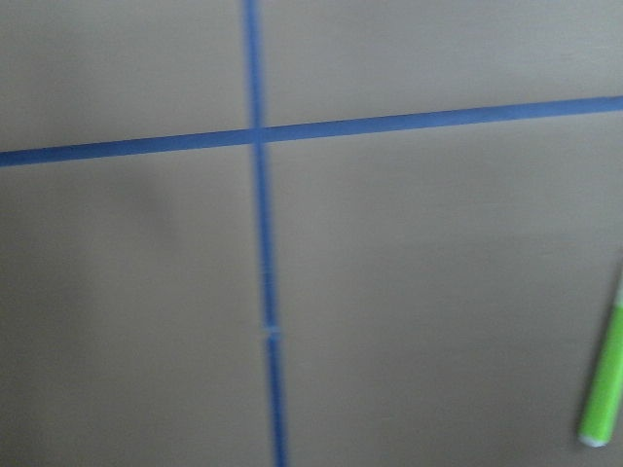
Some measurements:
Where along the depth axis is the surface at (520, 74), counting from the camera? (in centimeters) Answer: 30.1 cm
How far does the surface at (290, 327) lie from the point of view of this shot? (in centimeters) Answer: 31.7 cm
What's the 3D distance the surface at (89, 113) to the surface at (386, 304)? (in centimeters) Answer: 24.2 cm
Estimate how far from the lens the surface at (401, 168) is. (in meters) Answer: 0.306 m
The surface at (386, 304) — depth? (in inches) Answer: 12.4 in
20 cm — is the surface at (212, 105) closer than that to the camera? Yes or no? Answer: no
